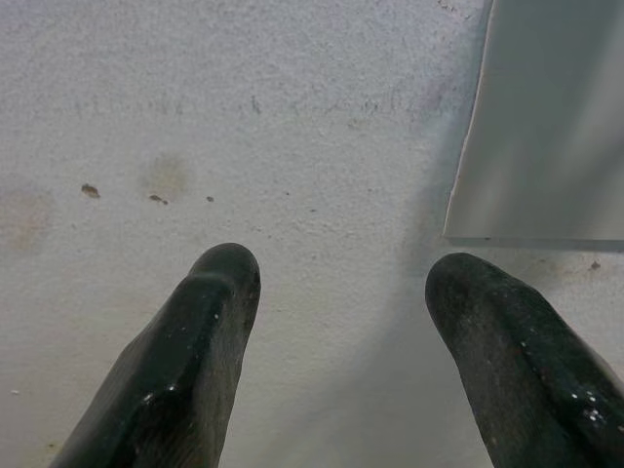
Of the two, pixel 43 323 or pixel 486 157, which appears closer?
pixel 486 157

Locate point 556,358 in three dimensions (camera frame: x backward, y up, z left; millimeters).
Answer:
(-61, -19, -37)

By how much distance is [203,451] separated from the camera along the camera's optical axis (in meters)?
0.065

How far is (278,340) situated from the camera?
0.846 ft

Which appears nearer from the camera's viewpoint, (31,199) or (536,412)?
(536,412)

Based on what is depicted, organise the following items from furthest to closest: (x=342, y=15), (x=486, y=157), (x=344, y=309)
(x=344, y=309), (x=486, y=157), (x=342, y=15)

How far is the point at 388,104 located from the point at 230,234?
106 mm

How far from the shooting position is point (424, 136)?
19.1 cm

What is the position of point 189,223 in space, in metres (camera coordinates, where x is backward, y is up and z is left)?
(-0.215, 0.005, 0.068)

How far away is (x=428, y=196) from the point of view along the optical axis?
206 mm

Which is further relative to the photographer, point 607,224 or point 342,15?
point 607,224

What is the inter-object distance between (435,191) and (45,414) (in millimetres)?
321

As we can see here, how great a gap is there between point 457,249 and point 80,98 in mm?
204

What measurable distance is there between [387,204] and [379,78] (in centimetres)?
6.3

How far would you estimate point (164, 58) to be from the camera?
174 millimetres

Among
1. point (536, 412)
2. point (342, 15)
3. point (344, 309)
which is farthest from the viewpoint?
point (344, 309)

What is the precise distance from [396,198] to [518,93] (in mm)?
73

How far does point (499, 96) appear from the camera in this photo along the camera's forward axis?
0.589 ft

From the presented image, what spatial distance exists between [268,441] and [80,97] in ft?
0.885

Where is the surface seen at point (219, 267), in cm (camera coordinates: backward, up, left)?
(-8.9, -0.8, 2.1)

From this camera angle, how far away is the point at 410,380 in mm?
278

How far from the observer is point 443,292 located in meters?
0.096

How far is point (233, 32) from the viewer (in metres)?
0.169
